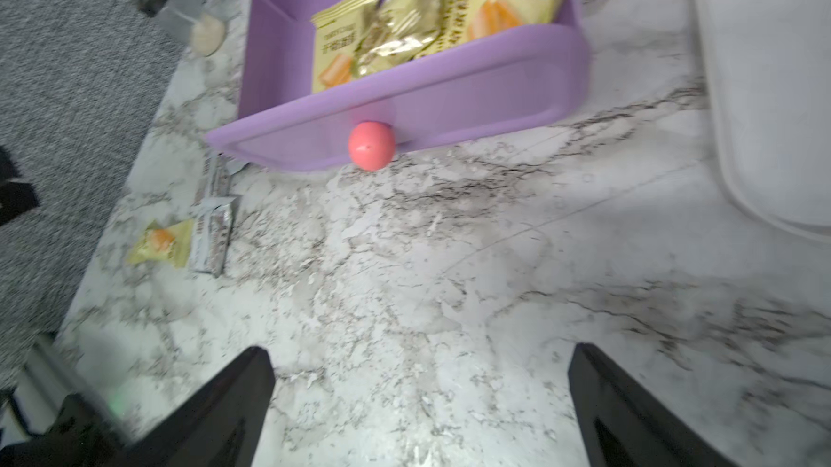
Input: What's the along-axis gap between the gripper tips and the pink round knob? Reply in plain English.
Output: Something like 8.2 cm.
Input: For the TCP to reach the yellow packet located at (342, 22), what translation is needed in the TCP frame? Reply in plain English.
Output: 5.4 cm left, 8.5 cm up and 17.7 cm forward from the fingertips.
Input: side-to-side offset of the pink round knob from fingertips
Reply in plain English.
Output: 2.3 cm left to line up with the pink round knob.
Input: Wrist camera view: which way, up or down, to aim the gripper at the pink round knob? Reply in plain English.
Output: In the picture, up.
